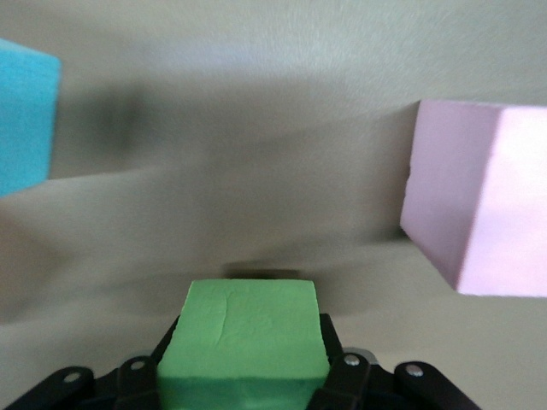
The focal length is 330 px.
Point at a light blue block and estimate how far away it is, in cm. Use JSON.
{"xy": [24, 114], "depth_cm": 13.3}
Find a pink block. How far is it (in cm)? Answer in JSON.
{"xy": [475, 196], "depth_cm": 10.3}
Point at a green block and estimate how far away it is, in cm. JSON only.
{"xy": [244, 329], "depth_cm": 12.6}
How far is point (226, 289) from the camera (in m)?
0.152
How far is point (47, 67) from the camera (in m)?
0.137
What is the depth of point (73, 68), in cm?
14.4
